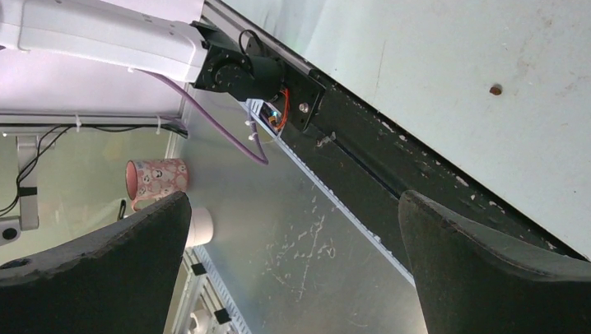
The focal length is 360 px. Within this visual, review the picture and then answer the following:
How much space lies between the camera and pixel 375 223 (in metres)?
0.418

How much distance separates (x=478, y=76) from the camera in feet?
1.060

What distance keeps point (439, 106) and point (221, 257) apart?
522mm

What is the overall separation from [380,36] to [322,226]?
25.5 centimetres

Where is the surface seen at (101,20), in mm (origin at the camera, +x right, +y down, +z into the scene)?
(-187, -141, 335)

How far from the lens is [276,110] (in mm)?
547

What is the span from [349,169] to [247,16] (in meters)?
0.343

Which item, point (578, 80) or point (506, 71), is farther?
point (506, 71)

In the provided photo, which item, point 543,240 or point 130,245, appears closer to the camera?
point 130,245

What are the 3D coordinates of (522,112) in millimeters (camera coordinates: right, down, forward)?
(193, -47, 299)

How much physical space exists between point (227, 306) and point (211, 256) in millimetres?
106

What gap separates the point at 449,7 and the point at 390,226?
9.28 inches

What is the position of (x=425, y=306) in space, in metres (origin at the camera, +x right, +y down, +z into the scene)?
(0.044, 0.047, 0.120)

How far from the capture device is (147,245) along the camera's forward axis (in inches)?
4.24

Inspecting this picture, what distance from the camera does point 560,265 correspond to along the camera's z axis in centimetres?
7.1

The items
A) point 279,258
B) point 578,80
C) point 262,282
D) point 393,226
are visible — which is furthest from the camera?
point 262,282

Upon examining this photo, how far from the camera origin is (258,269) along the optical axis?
61.5 cm

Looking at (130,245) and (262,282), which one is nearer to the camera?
(130,245)

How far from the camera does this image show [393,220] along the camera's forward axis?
40.0 cm

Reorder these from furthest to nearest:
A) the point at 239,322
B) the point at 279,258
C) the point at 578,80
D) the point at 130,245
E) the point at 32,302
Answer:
the point at 239,322 > the point at 279,258 > the point at 578,80 > the point at 130,245 > the point at 32,302

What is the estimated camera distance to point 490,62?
1.034 ft

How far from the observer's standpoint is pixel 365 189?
0.426 metres
